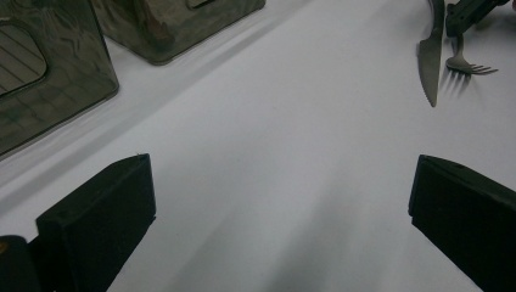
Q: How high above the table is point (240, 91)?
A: It's 0 mm up.
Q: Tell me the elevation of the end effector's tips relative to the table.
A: I'd estimate 40 mm.
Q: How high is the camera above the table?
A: It's 133 mm up.
